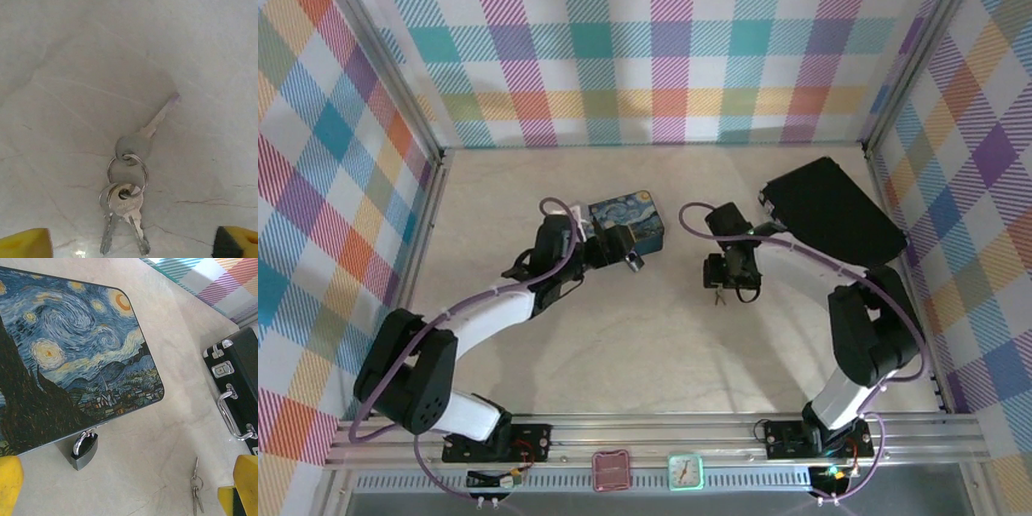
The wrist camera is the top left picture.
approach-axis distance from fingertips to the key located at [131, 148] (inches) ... 2
